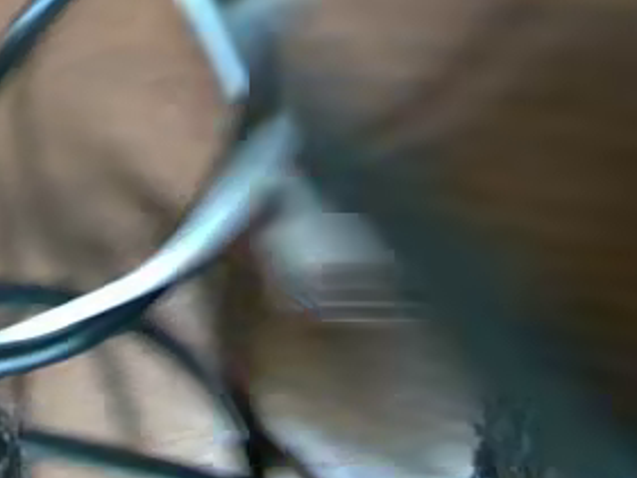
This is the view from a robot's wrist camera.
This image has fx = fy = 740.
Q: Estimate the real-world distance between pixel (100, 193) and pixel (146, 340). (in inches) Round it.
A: I get 1 inch.
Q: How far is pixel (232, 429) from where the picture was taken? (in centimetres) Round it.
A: Pixel (232, 429) sits about 12 centimetres away.
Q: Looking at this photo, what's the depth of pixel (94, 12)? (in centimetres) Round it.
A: Looks like 12 centimetres.
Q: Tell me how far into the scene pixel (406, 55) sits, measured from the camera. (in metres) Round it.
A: Around 0.10 metres.
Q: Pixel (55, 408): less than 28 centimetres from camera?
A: Yes.
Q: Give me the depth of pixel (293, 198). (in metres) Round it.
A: Close to 0.11 metres.
